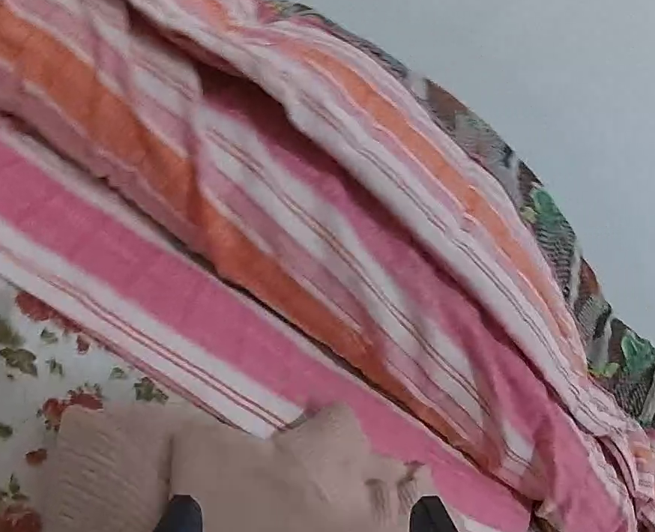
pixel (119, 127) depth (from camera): 26.5cm
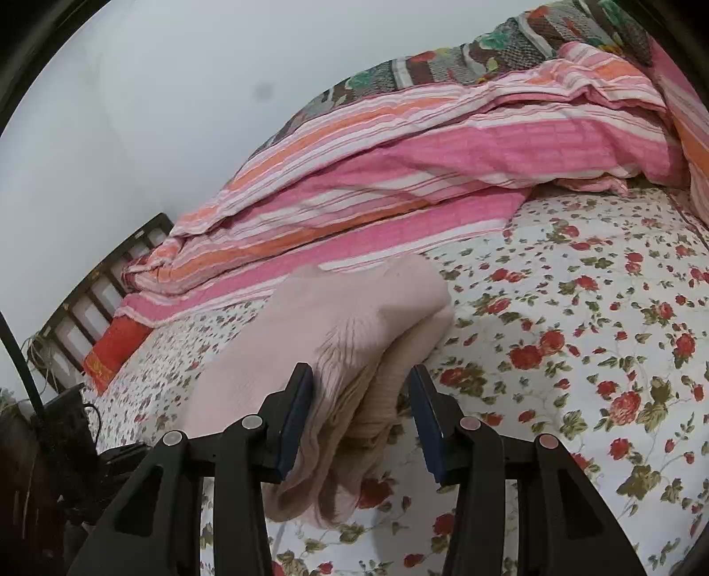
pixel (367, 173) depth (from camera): 35.2cm
